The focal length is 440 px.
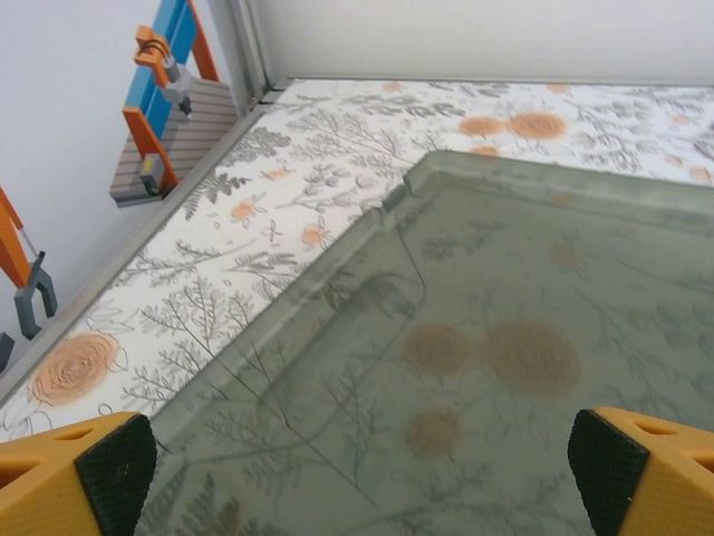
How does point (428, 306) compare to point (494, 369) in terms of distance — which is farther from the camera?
point (428, 306)

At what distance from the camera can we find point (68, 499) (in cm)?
6.8

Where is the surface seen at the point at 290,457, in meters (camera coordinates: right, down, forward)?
(-0.024, 0.074, 0.171)

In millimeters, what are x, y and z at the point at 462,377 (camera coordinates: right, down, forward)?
(47, 47, 187)

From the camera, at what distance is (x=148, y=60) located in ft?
1.184

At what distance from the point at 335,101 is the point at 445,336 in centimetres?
26.7

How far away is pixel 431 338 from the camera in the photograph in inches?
7.98

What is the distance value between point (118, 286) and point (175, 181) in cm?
17.7

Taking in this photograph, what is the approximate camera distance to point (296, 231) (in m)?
0.270

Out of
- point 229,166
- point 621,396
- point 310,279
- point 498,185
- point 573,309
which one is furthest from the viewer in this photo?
point 229,166

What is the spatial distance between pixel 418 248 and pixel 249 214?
116 mm

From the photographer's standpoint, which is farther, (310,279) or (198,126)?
(198,126)

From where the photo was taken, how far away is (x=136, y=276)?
0.259 m

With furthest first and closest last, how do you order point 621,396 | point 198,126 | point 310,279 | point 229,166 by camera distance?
point 198,126
point 229,166
point 310,279
point 621,396

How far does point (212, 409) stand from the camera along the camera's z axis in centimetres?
18.8

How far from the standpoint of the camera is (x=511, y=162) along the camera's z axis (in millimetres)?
275

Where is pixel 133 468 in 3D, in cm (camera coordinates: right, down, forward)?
(-4.4, 4.0, 8.7)

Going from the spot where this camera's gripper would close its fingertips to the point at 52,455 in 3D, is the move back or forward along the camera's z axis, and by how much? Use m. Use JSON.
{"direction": "back", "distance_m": 0.022}

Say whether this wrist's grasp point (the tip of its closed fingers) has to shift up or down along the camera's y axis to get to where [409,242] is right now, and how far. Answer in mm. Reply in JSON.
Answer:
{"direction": "up", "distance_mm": 49}

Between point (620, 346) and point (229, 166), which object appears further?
point (229, 166)

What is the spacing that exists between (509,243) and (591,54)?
0.285 metres

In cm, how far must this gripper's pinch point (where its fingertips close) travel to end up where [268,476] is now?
9.3

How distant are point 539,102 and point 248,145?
23.5 centimetres

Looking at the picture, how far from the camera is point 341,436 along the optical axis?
17.5cm

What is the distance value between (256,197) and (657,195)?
24.8 cm

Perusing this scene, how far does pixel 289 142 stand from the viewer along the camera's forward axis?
0.349m

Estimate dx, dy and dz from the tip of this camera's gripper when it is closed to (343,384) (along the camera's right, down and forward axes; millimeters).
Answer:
(-6, 16, 98)
